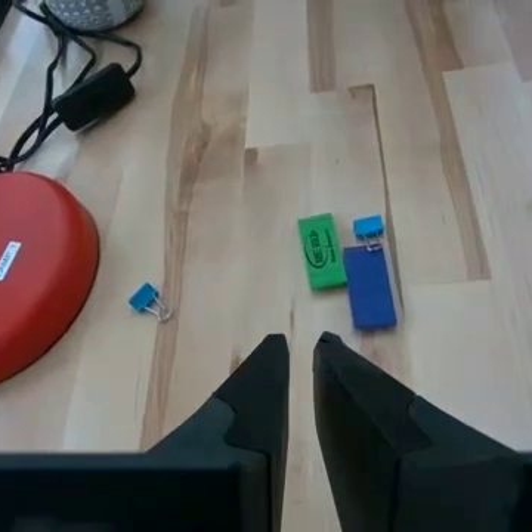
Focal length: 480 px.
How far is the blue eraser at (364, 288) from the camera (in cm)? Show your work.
Real span ≈ 2.0 cm
Endpoints: (349, 291), (389, 284)
Apparent span = sqrt((389 - 349)^2 + (291 - 284)^2) = 41 px
Depth = focal length * real span / apparent span = 480 * 2.0 / 41 = 23.4 cm
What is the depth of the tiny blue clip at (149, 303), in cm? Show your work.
Real span ≈ 2.3 cm
Endpoints: (137, 291), (165, 319)
Apparent span = sqrt((165 - 137)^2 + (319 - 291)^2) = 40 px
Depth = focal length * real span / apparent span = 480 * 2.3 / 40 = 27.6 cm
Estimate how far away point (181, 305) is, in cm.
26.8
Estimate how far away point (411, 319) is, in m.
0.233
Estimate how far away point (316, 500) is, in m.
0.203
